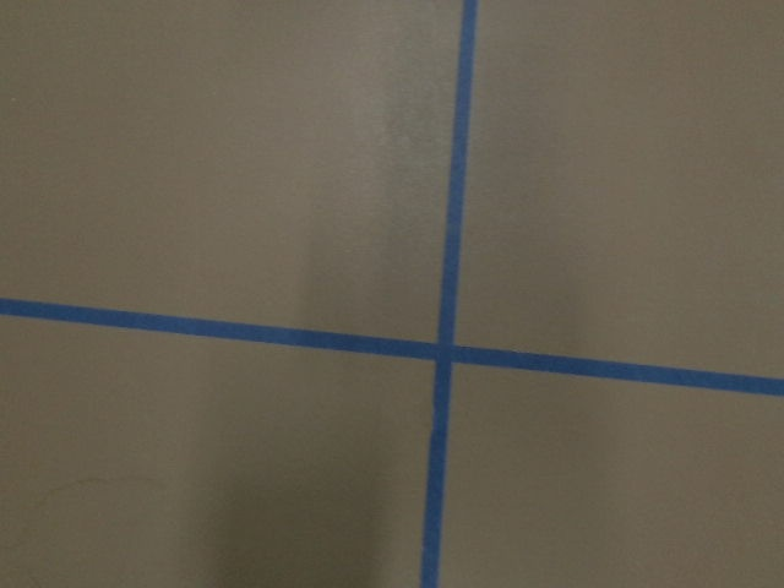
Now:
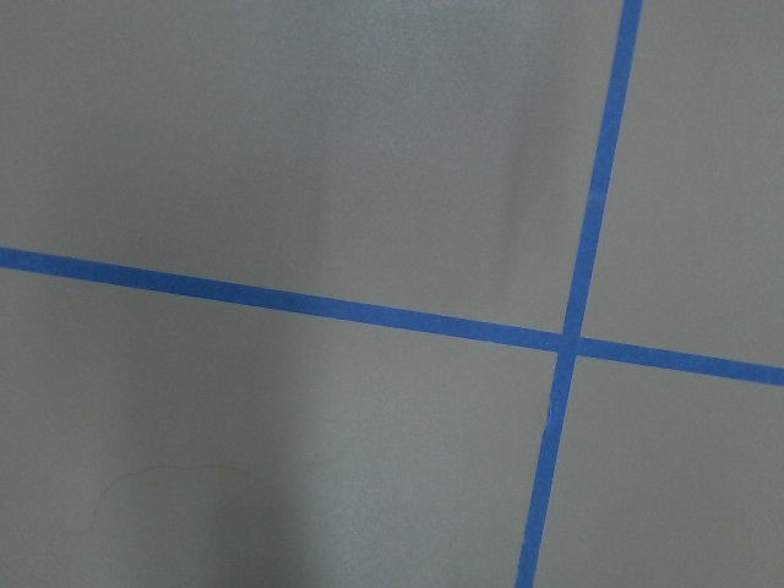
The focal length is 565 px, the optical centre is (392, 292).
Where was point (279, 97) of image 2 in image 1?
[198, 174]
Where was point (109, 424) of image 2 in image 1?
[49, 442]
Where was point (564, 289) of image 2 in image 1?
[435, 305]
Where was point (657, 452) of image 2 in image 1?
[541, 450]
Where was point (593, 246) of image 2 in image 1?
[457, 268]
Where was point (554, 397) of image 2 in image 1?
[436, 401]
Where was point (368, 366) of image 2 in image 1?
[269, 381]
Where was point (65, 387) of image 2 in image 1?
[16, 411]
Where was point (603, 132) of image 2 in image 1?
[454, 179]
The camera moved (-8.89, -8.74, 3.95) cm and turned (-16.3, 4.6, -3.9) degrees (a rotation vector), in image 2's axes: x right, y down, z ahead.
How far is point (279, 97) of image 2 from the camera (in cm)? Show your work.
Match in image 1: (198, 174)
Lens distortion: small
Corrected for the turn = (198, 174) rotated by (16.3, -4.6, 3.9) degrees = (135, -35)
Disparity in x = 135 − 279 = -144 px
Pixels from centre = 135 − 392 = -257 px
Depth = (focal length × move right − pixels from centre × move ahead) ÷ disparity = (565 × (-8.89) − (-257) × 3.95) ÷ (-144) = (-5022.85 − (-1015.15)) ÷ (-144) = -4007.7 ÷ (-144) = 27.8 cm
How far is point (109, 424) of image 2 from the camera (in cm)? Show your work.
Match in image 1: (49, 442)
Lens distortion: small
Corrected for the turn = (49, 442) rotated by (16.3, -4.6, 3.9) degrees = (-10, 256)
Disparity in y = 256 − 424 = -168 px
Pixels from centre = 256 − 292 = -36 px
Depth = (focal length × move down − pixels from centre × move ahead) ÷ disparity = (565 × (-8.74) − (-36) × 3.95) ÷ (-168) = (-4938.1 − (-142.2)) ÷ (-168) = -4795.9 ÷ (-168) = 28.5 cm
